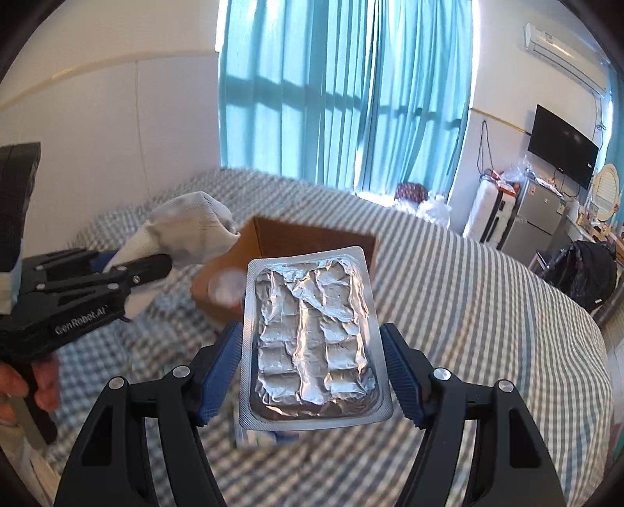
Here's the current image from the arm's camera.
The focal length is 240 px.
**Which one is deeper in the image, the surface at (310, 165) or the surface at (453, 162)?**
surface at (453, 162)

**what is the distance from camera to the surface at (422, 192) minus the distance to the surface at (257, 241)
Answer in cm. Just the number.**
159

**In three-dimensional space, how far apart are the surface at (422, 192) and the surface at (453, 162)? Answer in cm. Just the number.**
43

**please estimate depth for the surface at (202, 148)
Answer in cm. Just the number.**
77

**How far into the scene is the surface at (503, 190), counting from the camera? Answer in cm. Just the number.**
123

